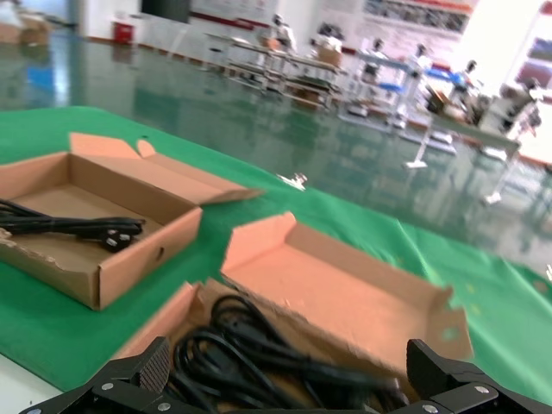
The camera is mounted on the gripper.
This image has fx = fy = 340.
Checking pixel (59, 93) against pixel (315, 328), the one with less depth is pixel (315, 328).
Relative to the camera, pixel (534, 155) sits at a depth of 406 cm.
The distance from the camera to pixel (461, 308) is 40 cm.
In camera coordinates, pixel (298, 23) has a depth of 510 cm.
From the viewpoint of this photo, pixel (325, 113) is 495 cm away.
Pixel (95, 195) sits 56 cm from the camera.
